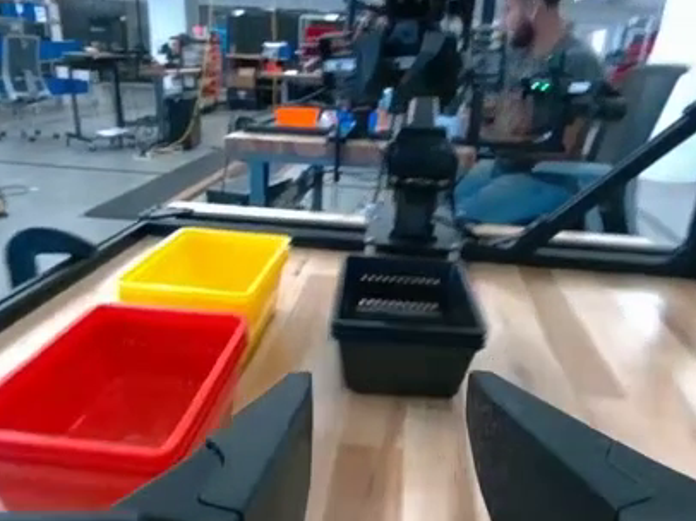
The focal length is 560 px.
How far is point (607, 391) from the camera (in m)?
0.45
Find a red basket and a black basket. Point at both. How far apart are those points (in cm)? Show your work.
Red basket: at (115, 400), depth ≈ 38.5 cm
Black basket: at (408, 329), depth ≈ 40.1 cm
Offset across the image ≈ 21.1 cm
Depth offset = 40.1 - 38.5 = 1.6 cm
Total distance = sqrt(offset across the image^2 + depth offset^2) = sqrt(21.1^2 + 1.6^2) = 21.2 cm
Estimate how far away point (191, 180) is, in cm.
404.6
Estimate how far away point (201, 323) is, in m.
0.39
